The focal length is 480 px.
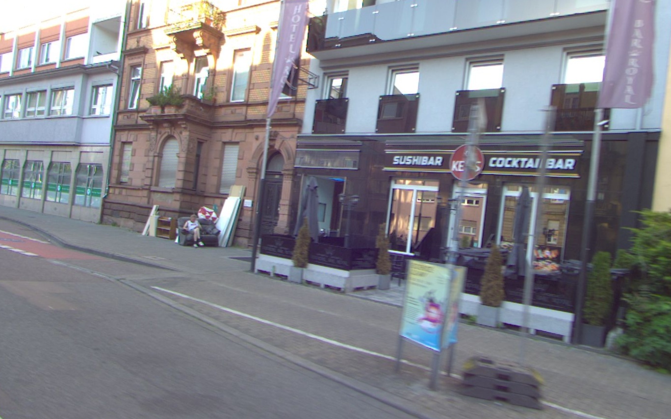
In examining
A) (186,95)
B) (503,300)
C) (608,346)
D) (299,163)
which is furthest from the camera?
(186,95)

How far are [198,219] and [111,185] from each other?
760 cm

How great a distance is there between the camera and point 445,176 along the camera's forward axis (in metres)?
14.1

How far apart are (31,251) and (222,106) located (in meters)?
9.92

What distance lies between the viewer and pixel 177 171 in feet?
67.2

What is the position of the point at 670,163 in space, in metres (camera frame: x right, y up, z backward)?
(7.74, 1.03, -10.85)

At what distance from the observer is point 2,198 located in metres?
33.5

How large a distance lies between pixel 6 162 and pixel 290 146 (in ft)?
85.9

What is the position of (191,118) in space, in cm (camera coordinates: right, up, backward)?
(-577, 350, -1992)

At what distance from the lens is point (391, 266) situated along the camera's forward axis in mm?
12153

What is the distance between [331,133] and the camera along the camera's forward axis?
17.0 meters

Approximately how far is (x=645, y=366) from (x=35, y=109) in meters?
34.2

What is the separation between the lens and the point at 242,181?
19.6 meters

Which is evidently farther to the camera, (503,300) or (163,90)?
(163,90)

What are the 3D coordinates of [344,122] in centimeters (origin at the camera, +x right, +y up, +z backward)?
(33, 286, -1677)

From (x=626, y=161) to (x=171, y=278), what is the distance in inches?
427

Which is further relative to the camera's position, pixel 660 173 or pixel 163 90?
pixel 163 90

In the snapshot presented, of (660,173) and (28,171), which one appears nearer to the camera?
(660,173)

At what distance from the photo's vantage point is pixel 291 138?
17956 millimetres

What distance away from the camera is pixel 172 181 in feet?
68.7

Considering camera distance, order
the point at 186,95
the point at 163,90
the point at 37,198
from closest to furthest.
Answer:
the point at 186,95 → the point at 163,90 → the point at 37,198

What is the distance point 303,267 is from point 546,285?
5654 millimetres

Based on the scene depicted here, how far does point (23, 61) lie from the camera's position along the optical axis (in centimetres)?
3398
